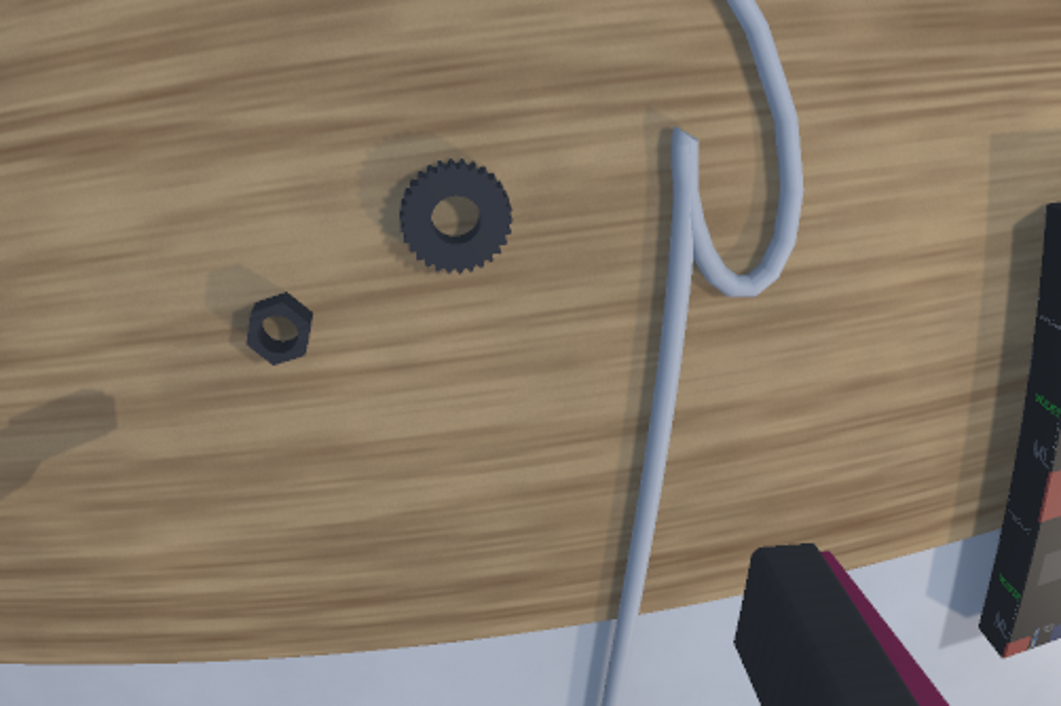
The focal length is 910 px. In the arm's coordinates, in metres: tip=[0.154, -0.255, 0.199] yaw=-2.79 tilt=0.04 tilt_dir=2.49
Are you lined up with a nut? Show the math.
Nut: at (271, 345)
Going straight down, the gripper lands at: (381, 201)
Error right in the picture ≈ -0.030 m
Error up in the picture ≈ -0.039 m
Picture right, in the arm's axes = (cos(yaw), sin(yaw)) = (cos(-2.79), sin(-2.79)) = (-0.939, -0.344)
Picture up, in the arm's axes = (-sin(yaw), cos(yaw)) = (0.344, -0.939)
Move = error right · picture right + error up · picture up = -0.030 · (-0.939, -0.344) + (-0.039) · (0.344, -0.939) = (0.015, 0.047) m
New position = tip + move = (0.154, -0.255) + (0.015, 0.047) = (0.169, -0.208) m
Length of the move = √(0.015² + 0.047²) = 0.049 m
Lined up (within 0.02 m)? 0.049 ≥ 0.02, so no
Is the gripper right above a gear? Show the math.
Gear: at (466, 244)
Going straight down, the gripper lands at: (381, 201)
Error right in the picture ≈ 0.021 m
Error up in the picture ≈ -0.009 m
Picture right, in the arm's axes = (cos(yaw), sin(yaw)) = (cos(-2.79), sin(-2.79)) = (-0.939, -0.344)
Picture up, in the arm's axes = (-sin(yaw), cos(yaw)) = (0.344, -0.939)
Move = error right · picture right + error up · picture up = 0.021 · (-0.939, -0.344) + (-0.009) · (0.344, -0.939) = (-0.023, 0.001) m
New position = tip + move = (0.154, -0.255) + (-0.023, 0.001) = (0.131, -0.254) m
Length of the move = √((-0.023)² + 0.001²) = 0.023 m
Lined up (within 0.02 m)? 0.023 ≥ 0.02, so no
